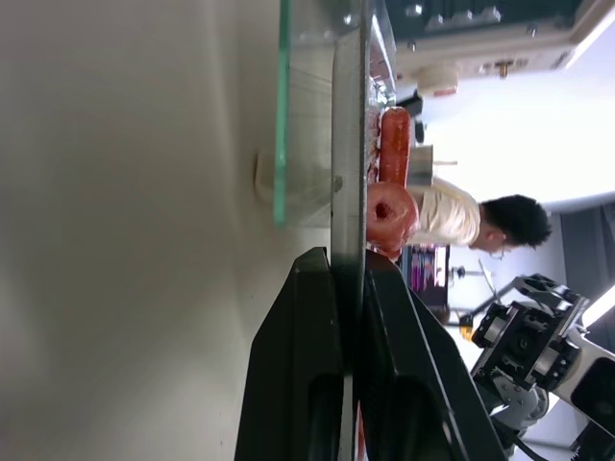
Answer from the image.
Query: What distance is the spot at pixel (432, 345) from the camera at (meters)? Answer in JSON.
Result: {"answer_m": 0.064}
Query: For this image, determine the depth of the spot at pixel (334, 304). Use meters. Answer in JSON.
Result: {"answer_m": 0.067}
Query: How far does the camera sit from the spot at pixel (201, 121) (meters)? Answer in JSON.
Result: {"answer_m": 0.104}
